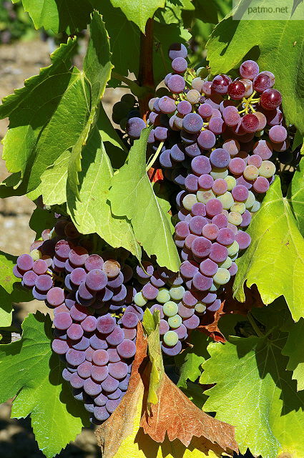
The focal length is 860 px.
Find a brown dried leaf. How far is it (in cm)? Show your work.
Position in the image: (184, 420)
Endpoints: (151, 406), (237, 444)
Span in pixels = sqrt((237 - 151)**2 + (444 - 406)**2) = 94 px
Physical span ~ 7.1 cm
Depth = focal length * physical span / span in pixels = 860 * 7.1 / 94 = 65.0 cm
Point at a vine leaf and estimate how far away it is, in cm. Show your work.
Position in the image: (97, 89)
Endpoints: (74, 193), (100, 16)
Span in pixels = sqrt((100 - 74)**2 + (193 - 16)**2) = 179 px
Physical span ~ 12.6 cm
Depth = focal length * physical span / span in pixels = 860 * 12.6 / 179 = 60.5 cm
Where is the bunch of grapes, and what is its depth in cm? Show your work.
Position in the image: (212, 177)
Endpoints: (176, 353), (225, 76)
Span in pixels = sqrt((225 - 176)**2 + (353 - 76)**2) = 281 px
Physical span ~ 21.4 cm
Depth = focal length * physical span / span in pixels = 860 * 21.4 / 281 = 65.5 cm
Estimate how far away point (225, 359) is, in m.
0.69
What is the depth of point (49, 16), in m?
0.72
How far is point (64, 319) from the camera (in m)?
0.66
